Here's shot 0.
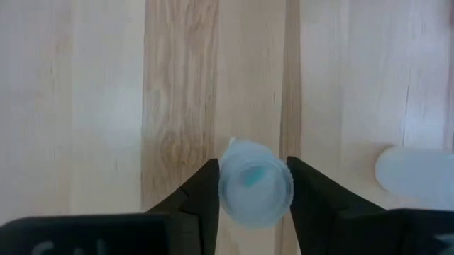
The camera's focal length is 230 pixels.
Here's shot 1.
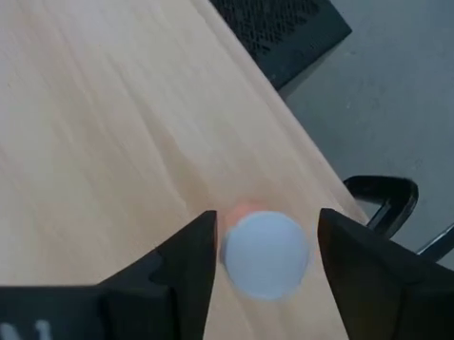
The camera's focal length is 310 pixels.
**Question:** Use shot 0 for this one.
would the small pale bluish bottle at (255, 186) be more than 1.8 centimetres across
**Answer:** Yes

